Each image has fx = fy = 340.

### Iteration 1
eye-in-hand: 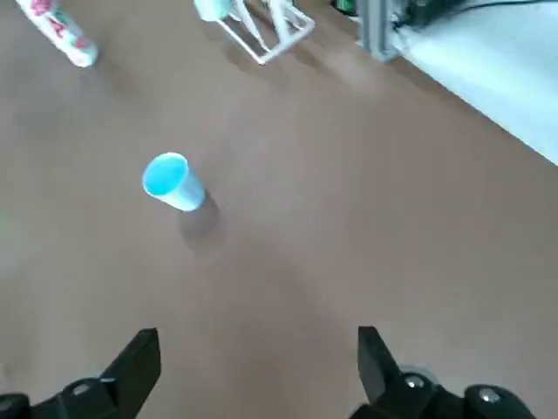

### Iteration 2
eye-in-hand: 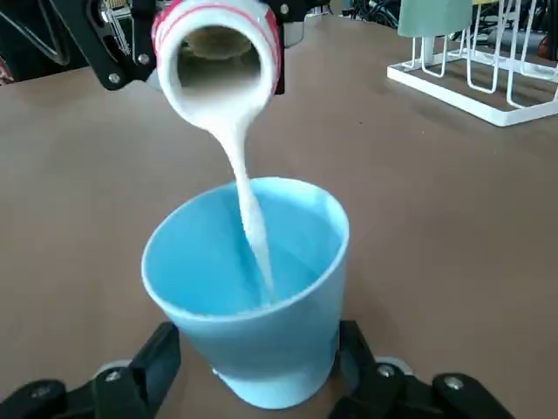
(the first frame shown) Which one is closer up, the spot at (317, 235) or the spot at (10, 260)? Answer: spot at (317, 235)
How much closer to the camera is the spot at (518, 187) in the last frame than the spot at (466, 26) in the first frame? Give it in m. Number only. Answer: 0.327
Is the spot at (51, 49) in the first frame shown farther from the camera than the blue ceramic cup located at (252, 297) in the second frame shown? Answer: Yep
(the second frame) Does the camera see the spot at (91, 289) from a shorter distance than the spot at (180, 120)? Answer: Yep
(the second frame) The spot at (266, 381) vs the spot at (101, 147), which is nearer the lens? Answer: spot at (266, 381)
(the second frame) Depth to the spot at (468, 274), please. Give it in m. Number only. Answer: 0.194
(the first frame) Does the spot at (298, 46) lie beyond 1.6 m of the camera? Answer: Nope
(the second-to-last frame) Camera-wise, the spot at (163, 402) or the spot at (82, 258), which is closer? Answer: spot at (163, 402)
